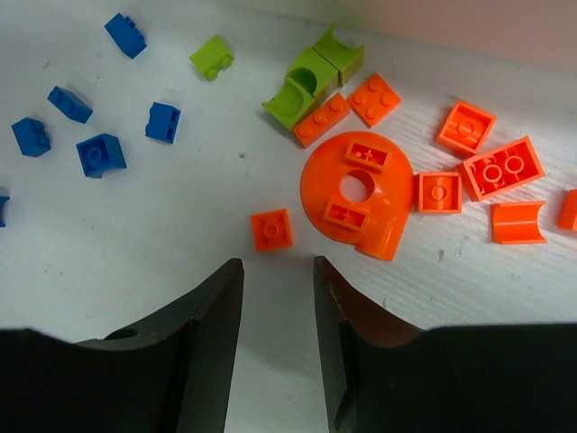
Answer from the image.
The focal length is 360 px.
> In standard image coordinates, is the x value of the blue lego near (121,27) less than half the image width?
yes
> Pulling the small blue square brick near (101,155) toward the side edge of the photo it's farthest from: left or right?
right
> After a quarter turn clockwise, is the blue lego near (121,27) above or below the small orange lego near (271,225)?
above
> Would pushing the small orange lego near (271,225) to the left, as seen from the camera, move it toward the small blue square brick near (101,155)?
yes
